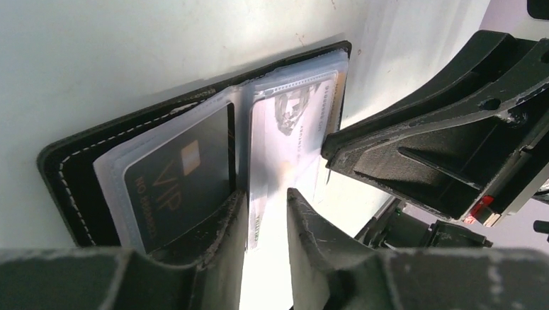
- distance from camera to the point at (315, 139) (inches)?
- 7.1 in
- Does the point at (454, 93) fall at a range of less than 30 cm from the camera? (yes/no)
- yes
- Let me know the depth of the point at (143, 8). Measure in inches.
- 3.2 in
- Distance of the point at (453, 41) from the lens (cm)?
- 42.8 cm
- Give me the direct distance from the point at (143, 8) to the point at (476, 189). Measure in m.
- 0.178 m
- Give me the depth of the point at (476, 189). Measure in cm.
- 16.6 cm
